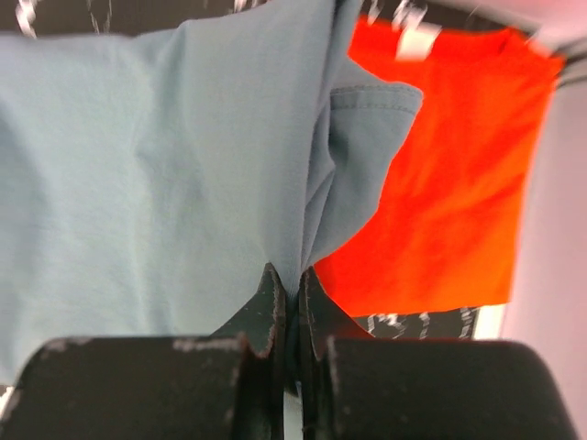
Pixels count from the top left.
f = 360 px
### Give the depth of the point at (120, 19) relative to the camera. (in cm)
The depth is 24.1 cm.

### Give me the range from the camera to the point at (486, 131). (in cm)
Depth: 29.4 cm.

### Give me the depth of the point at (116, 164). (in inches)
Close to 9.1 in.

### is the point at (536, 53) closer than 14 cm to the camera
no

